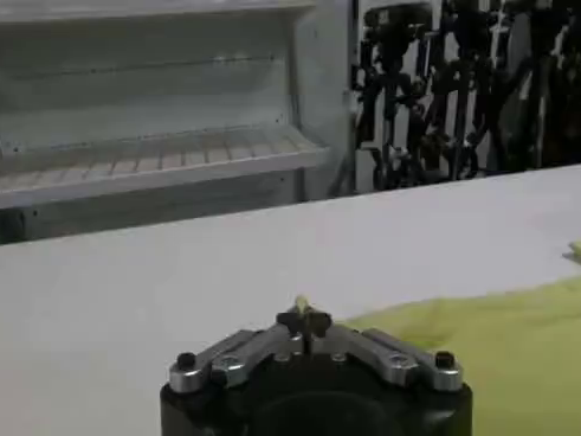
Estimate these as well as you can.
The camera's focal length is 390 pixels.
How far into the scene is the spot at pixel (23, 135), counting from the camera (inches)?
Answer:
43.4
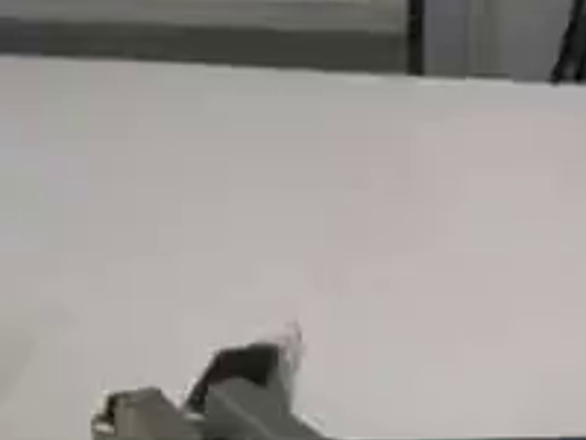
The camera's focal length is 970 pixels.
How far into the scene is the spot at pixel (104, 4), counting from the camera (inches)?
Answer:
47.0
